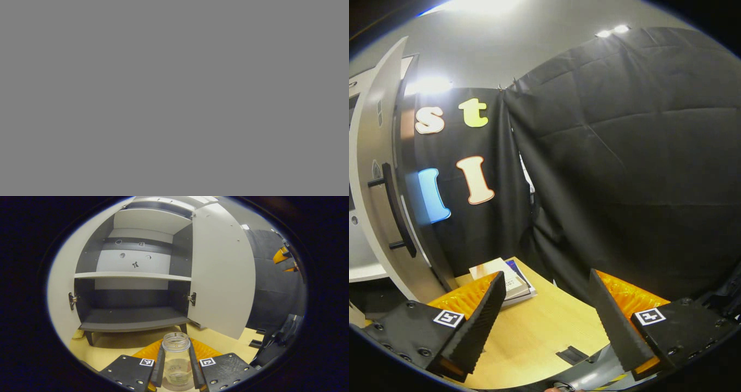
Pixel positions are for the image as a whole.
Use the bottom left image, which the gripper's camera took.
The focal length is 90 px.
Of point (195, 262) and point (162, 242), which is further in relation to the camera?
point (162, 242)

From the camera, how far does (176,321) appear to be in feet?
1.271

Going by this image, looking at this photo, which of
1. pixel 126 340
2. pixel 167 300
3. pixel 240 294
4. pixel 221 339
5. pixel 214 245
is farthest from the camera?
pixel 167 300

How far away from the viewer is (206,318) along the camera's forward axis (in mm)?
331

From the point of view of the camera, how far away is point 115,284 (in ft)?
1.500

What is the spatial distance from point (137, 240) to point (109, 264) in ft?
0.891

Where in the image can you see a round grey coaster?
[177, 387]

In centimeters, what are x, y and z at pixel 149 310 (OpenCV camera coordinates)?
(-14.9, 9.9, 49.6)

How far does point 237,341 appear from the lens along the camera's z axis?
0.358 m

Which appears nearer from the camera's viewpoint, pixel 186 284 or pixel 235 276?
pixel 235 276

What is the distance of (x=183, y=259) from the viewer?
1.548ft

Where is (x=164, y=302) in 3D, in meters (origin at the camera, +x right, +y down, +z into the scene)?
(-0.076, 0.056, 0.656)

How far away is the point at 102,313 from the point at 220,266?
0.600 metres

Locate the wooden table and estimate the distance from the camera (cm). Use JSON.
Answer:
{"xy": [114, 348], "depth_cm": 25.8}

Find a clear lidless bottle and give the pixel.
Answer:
[176, 359]

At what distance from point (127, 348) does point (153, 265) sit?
602 millimetres

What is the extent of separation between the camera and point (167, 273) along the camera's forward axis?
646 millimetres

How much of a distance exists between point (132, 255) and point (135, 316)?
0.441m

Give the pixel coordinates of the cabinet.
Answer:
(131,277)

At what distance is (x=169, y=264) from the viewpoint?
2.074 feet

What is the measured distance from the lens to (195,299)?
1.270 feet
